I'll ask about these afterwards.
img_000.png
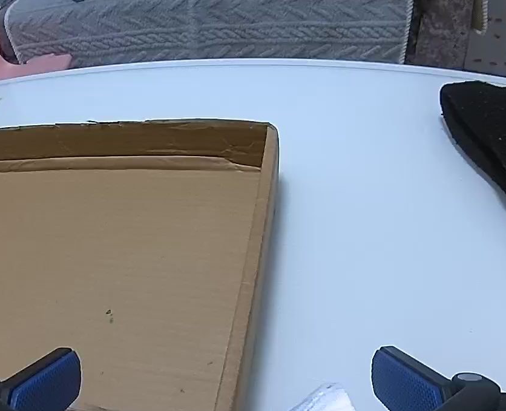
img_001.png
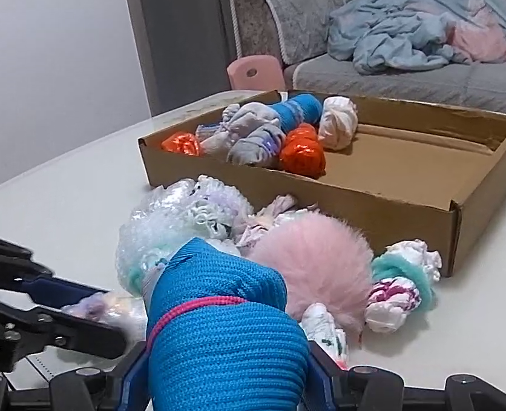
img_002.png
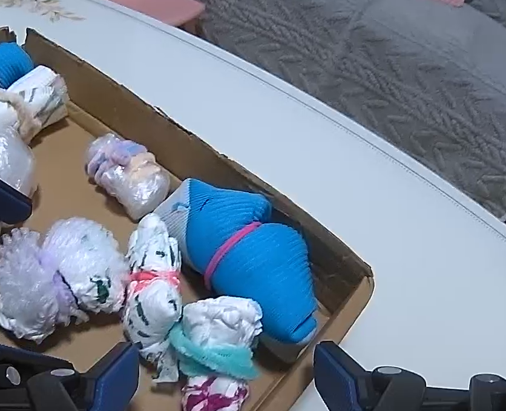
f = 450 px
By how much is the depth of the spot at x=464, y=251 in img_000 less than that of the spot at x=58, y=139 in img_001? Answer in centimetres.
116.9 centimetres.
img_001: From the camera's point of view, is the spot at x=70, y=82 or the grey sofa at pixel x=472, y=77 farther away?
The spot at x=70, y=82.
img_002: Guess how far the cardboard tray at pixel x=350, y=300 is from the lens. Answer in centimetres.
Around 19.2 centimetres.
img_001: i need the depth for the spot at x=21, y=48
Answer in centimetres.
Around 130.7 centimetres.
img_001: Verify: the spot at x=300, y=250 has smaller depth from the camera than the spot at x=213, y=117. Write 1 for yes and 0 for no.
1
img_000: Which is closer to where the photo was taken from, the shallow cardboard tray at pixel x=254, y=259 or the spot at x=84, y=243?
The shallow cardboard tray at pixel x=254, y=259.
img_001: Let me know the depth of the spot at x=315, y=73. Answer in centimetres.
Around 147.6 centimetres.
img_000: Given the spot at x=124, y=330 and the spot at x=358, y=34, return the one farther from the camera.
The spot at x=358, y=34.
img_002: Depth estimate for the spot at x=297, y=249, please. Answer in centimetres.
Around 20.9 centimetres.
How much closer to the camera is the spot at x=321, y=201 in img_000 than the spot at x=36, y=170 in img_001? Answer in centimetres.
28.1 centimetres.
